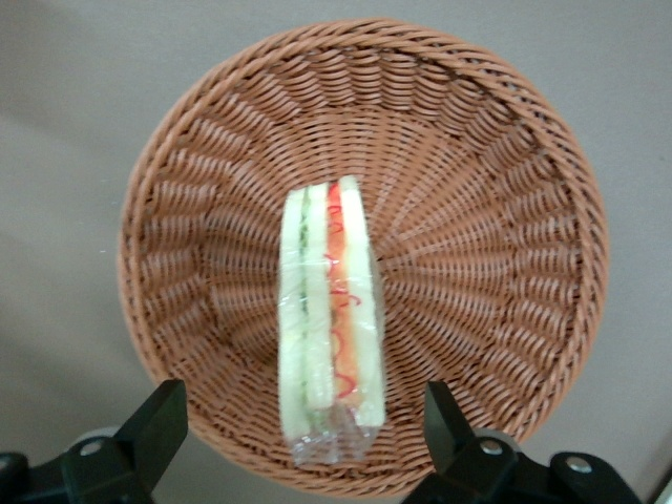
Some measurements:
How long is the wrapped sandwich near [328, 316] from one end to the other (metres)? I'd put the wrapped sandwich near [328, 316] at 0.154 m.
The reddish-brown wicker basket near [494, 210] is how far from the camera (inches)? 10.7 in or so.
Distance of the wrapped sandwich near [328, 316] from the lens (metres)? It's roughly 0.203 m from the lens.
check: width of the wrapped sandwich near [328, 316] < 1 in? no
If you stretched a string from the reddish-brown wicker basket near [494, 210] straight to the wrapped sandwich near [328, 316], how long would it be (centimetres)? That's roughly 14.3 cm.
